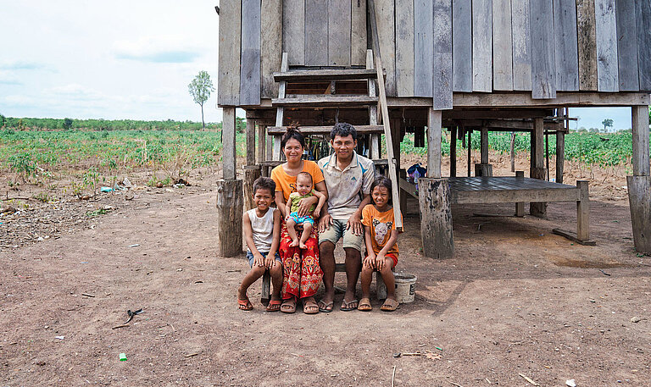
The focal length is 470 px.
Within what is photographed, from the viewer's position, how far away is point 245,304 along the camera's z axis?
4.18 metres

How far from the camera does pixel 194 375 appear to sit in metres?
2.86

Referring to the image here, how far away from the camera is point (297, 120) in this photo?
940 cm

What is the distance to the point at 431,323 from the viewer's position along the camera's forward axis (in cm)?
373

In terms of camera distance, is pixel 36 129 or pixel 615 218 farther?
pixel 36 129

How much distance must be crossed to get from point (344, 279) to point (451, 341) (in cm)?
211

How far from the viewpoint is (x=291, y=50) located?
6207 millimetres

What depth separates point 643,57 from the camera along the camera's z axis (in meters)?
6.23

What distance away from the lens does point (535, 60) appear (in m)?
6.21

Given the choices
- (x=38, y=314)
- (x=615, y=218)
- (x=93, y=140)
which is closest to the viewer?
(x=38, y=314)

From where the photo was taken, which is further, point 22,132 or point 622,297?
point 22,132

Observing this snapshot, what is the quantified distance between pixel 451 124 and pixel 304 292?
29.1 ft

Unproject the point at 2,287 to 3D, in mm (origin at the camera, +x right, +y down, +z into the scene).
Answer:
(-3174, 926, 4652)

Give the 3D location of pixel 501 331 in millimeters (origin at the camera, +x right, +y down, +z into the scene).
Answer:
(1315, 1033, 3535)

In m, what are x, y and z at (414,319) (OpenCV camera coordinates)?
(0.72, 1.03, 3.86)

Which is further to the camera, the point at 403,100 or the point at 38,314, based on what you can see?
the point at 403,100

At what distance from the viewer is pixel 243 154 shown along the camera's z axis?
27.5 m

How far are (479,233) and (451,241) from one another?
7.55 feet

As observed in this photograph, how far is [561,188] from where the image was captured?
719cm

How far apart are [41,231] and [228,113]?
384 cm

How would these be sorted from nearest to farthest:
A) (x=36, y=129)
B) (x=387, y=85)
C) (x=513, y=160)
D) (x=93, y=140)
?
(x=387, y=85) < (x=513, y=160) < (x=93, y=140) < (x=36, y=129)

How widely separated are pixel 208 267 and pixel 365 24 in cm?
376

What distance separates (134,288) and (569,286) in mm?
4485
